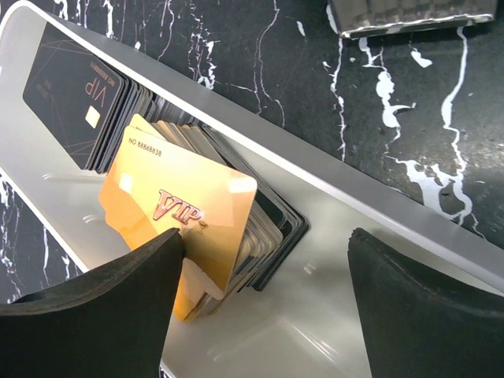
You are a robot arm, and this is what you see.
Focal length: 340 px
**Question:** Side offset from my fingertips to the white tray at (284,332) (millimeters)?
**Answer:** Something like 16 mm to the right.

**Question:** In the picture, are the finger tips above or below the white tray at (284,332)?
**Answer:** The finger tips appear above the white tray at (284,332) in the picture.

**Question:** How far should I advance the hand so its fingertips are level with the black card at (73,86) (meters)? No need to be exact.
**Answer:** Looks like 0.08 m.

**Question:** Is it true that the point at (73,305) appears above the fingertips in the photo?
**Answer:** No.

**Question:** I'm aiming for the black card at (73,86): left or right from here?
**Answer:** Looks like left.

